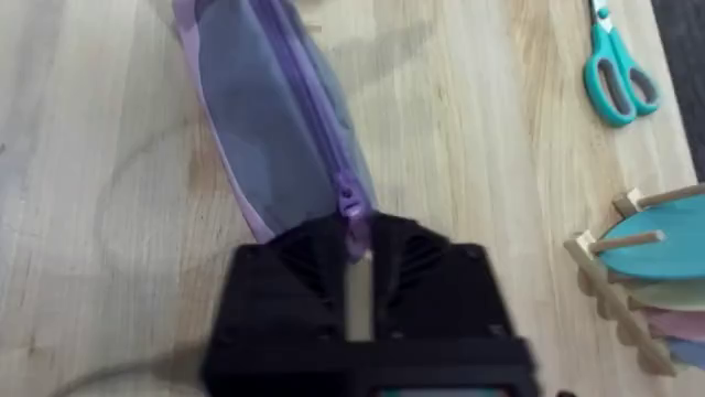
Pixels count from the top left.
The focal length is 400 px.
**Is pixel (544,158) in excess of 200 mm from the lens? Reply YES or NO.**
YES

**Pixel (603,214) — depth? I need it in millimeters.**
346 mm

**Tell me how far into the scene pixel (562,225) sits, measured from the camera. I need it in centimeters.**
33.3 cm

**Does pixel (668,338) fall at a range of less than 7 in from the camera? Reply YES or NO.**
NO

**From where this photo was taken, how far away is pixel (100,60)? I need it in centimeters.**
28.0 cm

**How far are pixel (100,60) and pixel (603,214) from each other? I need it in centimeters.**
41.0 cm

